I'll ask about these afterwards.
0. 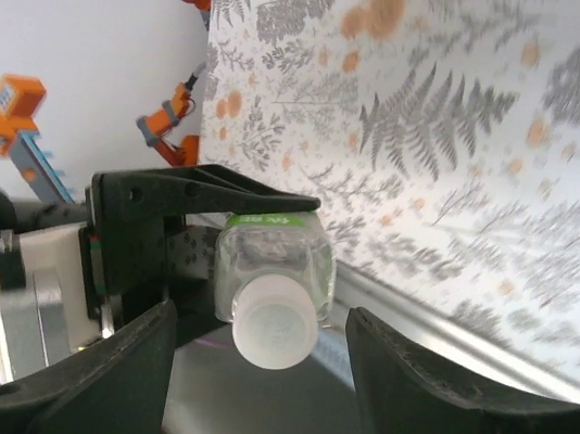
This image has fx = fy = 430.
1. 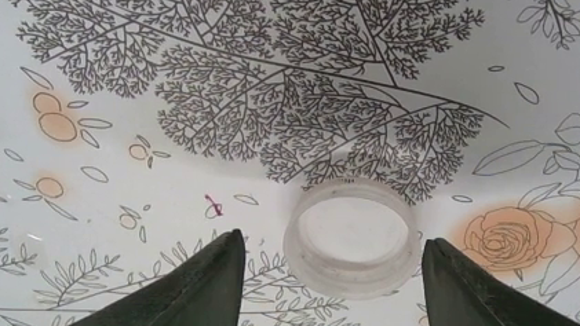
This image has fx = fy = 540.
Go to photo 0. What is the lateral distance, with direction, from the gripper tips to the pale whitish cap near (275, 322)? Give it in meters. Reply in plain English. Approximately 0.005 m right.
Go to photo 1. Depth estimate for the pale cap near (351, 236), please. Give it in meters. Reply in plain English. Roughly 0.174 m.
